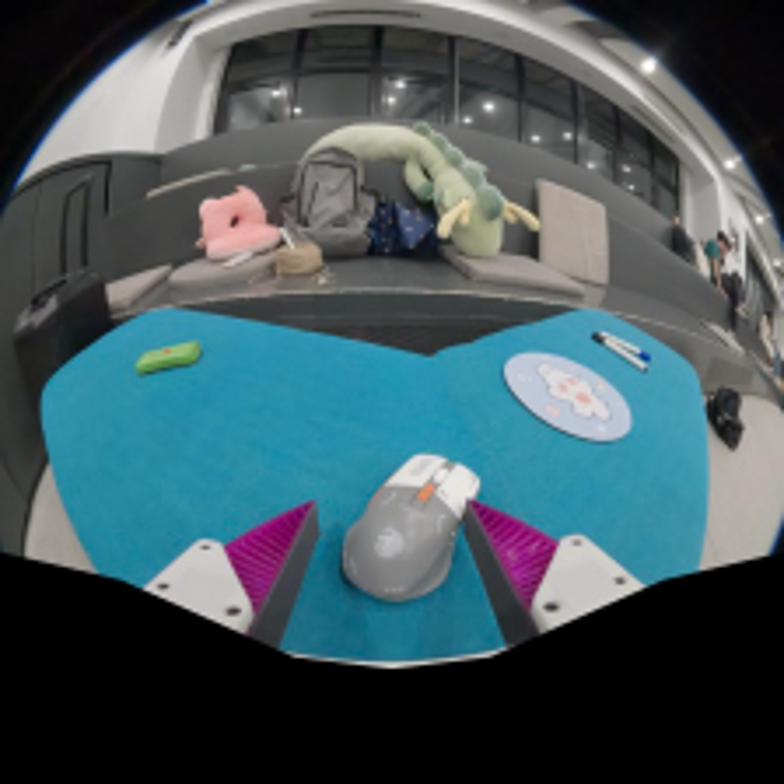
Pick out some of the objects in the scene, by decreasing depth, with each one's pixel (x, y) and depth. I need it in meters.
- gray cushion: [575, 229], 1.121 m
- dark blue bag: [393, 229], 0.997 m
- pink neck pillow: [232, 225], 0.937 m
- gray cushion: [523, 271], 0.920 m
- gray backpack: [327, 201], 0.898 m
- green dragon plush toy: [474, 215], 0.857 m
- beige pouch: [288, 260], 0.795 m
- gray cushion: [201, 271], 0.769 m
- green case: [173, 355], 0.359 m
- round blue mouse pad: [565, 393], 0.357 m
- gray computer mouse: [400, 547], 0.166 m

